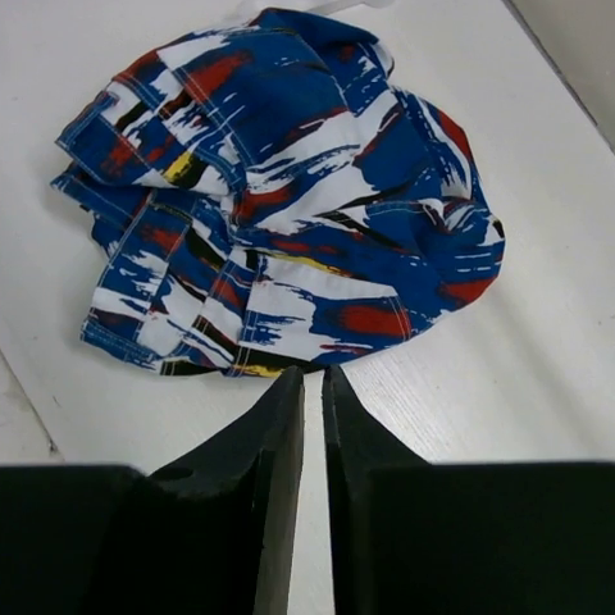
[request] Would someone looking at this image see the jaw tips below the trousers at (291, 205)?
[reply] yes
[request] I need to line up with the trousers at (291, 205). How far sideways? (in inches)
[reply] 1.1 in to the left
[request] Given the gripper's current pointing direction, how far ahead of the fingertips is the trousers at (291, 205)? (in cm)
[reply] 27.5 cm
